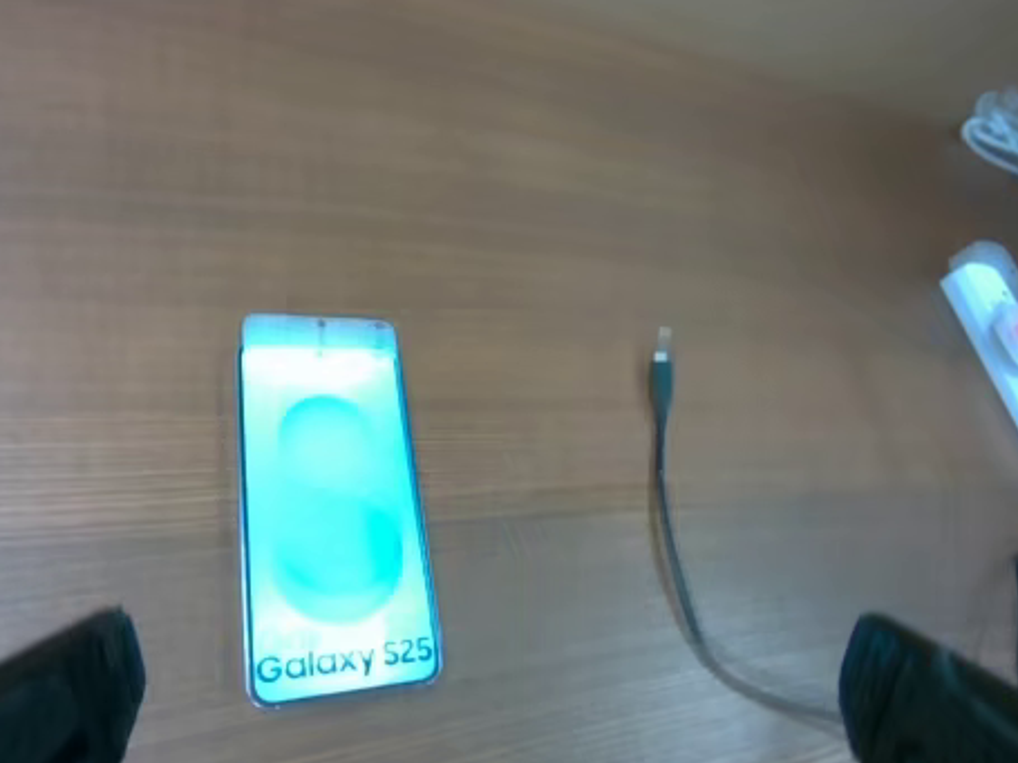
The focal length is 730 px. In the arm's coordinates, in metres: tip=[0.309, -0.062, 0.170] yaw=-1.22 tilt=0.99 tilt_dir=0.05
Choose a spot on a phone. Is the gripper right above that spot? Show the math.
Phone: at (338, 600)
Where the gripper would land: (278, 712)
Offset right in the image ≈ 0.016 m
Offset up in the image ≈ 0.039 m
Image right, in the arm's axes = (cos(yaw), sin(yaw)) = (cos(-1.22), sin(-1.22)) = (0.344, -0.939)
Image up, in the arm's axes = (-sin(yaw), cos(yaw)) = (0.939, 0.344)
Move = offset right · image right + offset up · image up = 0.016 · (0.344, -0.939) + 0.039 · (0.939, 0.344) = (0.042, -0.002) m
Target = tip + move = (0.309, -0.062) + (0.042, -0.002) = (0.351, -0.064) m
Distance to move = √(0.042² + (-0.002)²) = 0.042 m
Lined up (within 0.02 m)? 0.042 ≥ 0.02, so no
